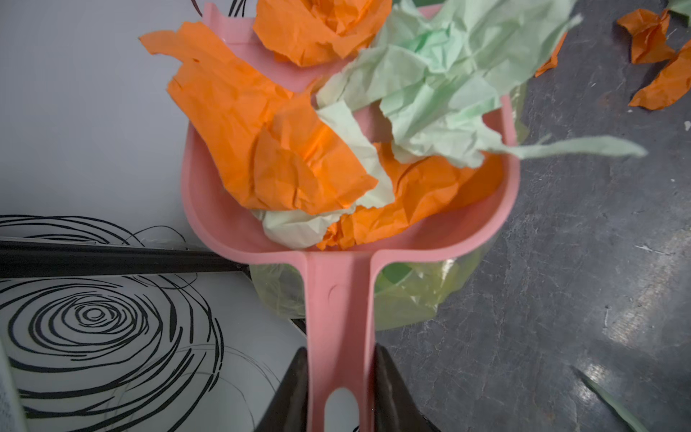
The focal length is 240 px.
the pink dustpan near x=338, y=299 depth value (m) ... 0.092
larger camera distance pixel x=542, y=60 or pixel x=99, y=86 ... pixel x=99, y=86
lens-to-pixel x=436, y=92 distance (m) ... 0.094
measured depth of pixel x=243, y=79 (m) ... 0.099
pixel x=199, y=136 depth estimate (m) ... 0.112
